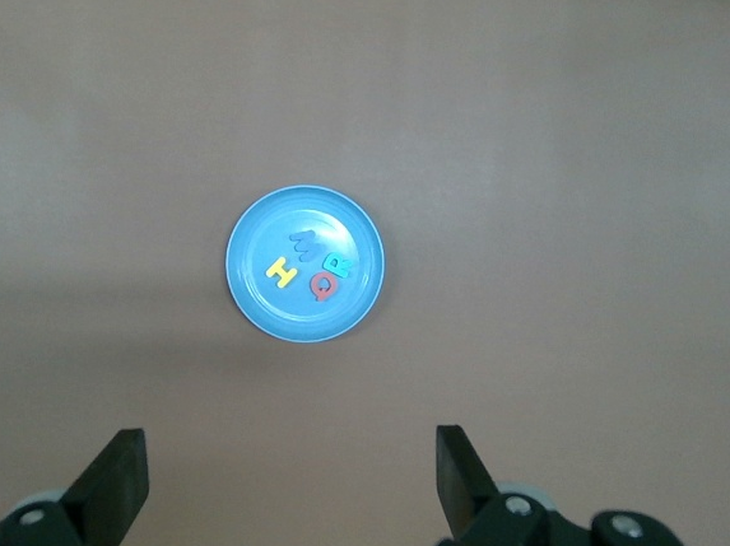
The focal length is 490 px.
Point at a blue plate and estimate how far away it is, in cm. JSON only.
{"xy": [303, 252], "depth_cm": 63.3}
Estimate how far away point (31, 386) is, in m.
0.647
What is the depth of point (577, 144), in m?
0.633
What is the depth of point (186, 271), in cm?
64.0
